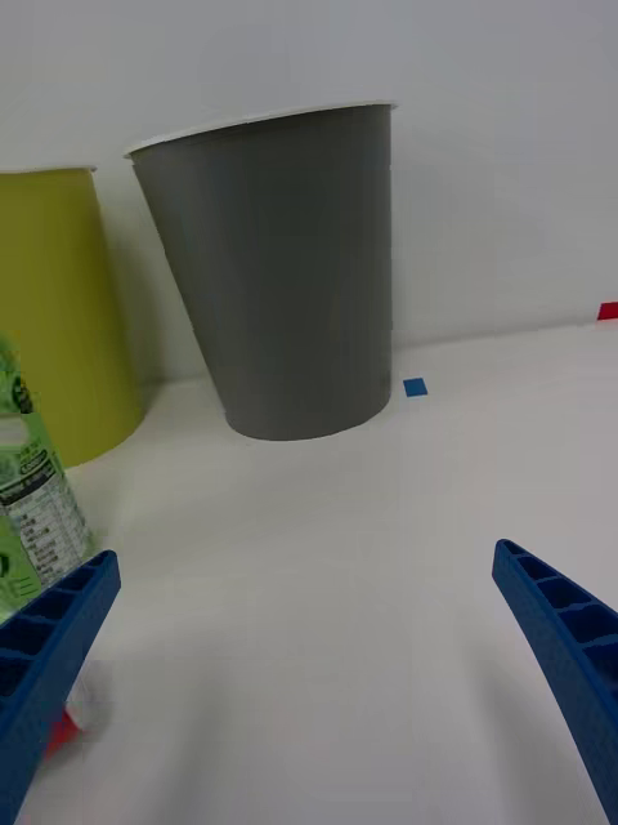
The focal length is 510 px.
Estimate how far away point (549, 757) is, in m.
0.176
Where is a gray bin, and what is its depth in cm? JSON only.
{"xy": [282, 272], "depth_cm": 34.0}
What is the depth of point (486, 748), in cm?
18.2
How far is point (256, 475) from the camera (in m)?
0.372
